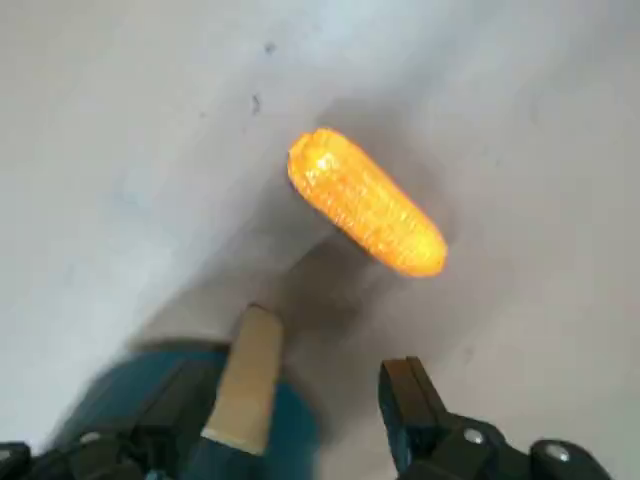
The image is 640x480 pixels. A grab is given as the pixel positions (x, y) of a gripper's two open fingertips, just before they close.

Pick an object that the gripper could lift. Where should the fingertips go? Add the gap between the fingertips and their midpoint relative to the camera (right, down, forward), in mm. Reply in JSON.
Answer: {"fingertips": [[339, 238], [406, 168]], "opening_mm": 67, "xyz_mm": [33, -27, 265]}

